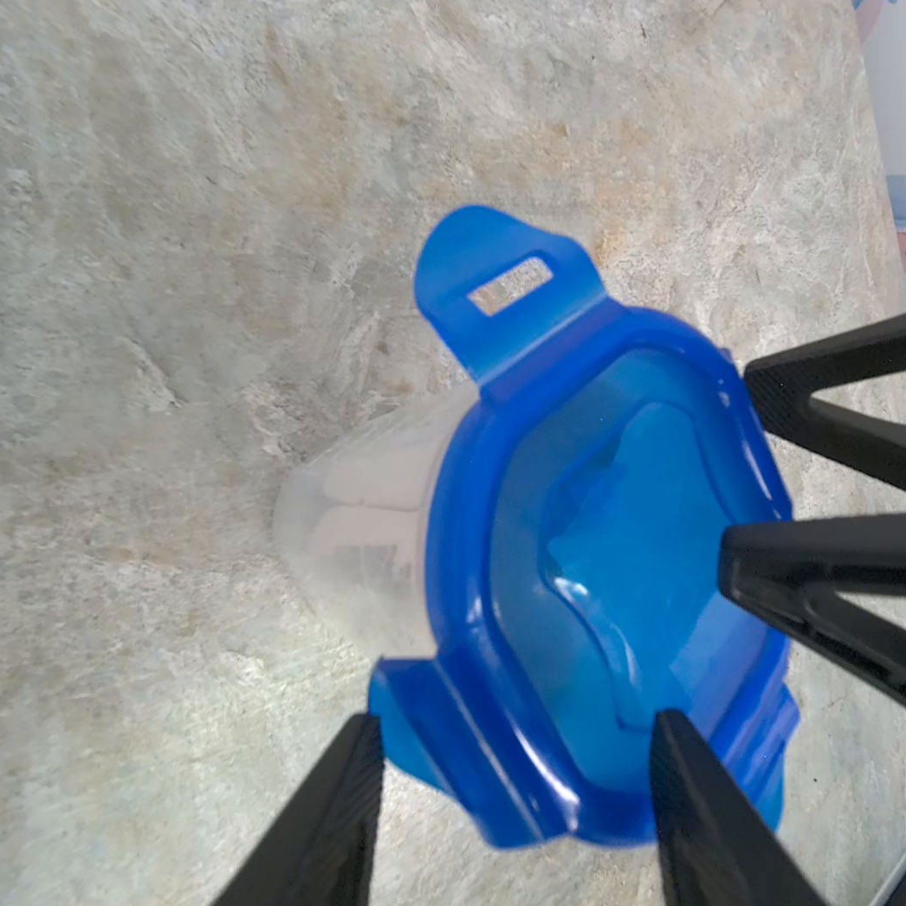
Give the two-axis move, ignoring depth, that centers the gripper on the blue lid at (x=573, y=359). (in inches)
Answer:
right: 0.3 inches and up: 2.0 inches
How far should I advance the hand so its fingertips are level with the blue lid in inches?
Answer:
1.0 inches
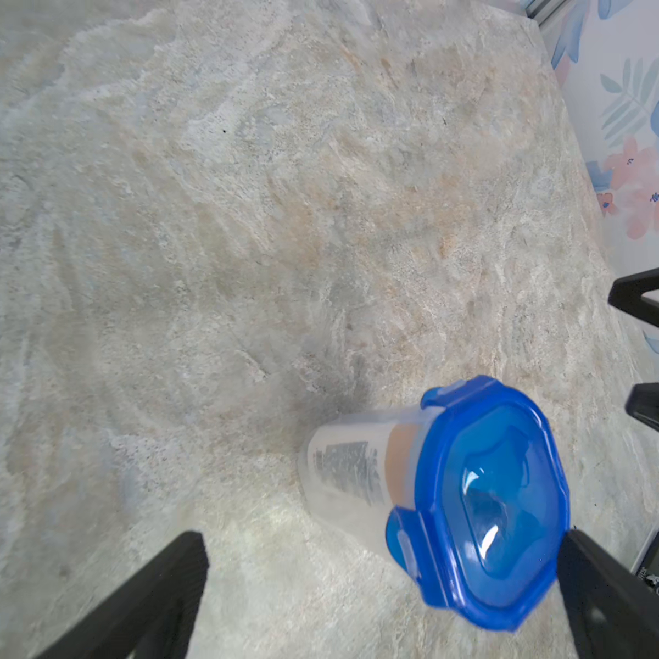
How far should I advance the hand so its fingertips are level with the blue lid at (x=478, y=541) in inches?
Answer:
1.2 inches
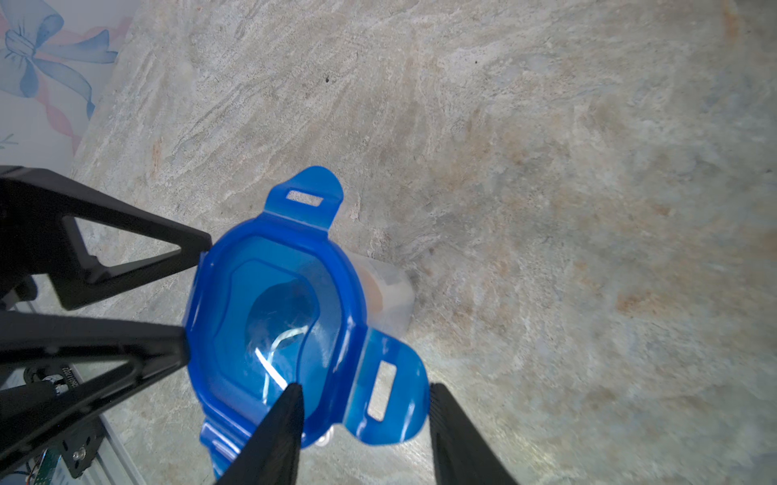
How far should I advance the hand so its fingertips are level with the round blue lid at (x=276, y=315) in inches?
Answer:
0.9 inches
